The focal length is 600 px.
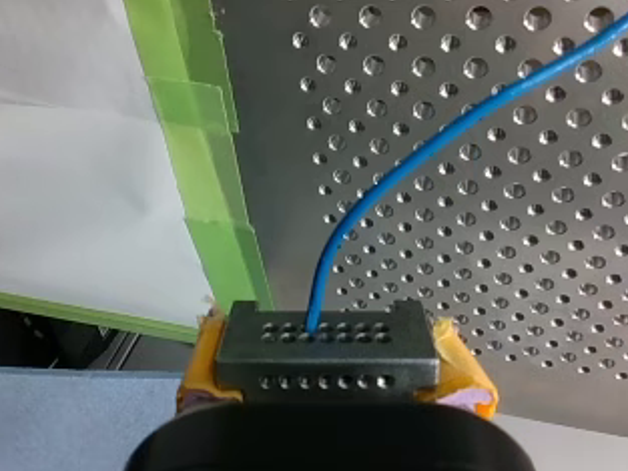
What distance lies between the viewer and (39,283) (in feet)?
1.57

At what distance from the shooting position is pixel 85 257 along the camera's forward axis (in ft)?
1.41

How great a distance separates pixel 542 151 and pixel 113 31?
197mm

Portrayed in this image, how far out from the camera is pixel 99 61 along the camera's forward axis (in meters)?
0.29

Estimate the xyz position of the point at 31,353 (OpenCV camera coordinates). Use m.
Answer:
(-0.422, 0.177, 0.901)

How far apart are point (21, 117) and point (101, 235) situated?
9.1cm

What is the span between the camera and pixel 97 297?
466 millimetres

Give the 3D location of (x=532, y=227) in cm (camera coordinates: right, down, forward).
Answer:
(10.3, -0.4, 28.5)

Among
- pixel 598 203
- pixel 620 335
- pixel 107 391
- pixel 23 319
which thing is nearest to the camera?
pixel 598 203

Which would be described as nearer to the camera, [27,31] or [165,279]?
[27,31]

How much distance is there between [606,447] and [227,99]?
337mm

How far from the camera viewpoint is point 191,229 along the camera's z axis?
364 millimetres

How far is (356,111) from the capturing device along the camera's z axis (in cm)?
26.8

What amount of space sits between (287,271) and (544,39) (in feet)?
0.65

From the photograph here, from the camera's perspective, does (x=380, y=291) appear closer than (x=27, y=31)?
No

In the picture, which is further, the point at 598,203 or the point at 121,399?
the point at 121,399

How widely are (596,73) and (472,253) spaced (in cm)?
11.1

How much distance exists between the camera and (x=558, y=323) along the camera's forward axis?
0.33 meters

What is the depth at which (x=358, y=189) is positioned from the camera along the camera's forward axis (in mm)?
301

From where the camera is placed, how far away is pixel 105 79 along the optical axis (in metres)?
0.30

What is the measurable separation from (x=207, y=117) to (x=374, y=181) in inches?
3.41

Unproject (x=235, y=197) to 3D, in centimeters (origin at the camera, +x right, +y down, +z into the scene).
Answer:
(-4.3, -2.1, 33.2)

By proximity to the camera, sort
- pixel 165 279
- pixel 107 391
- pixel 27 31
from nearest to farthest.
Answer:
pixel 27 31, pixel 165 279, pixel 107 391
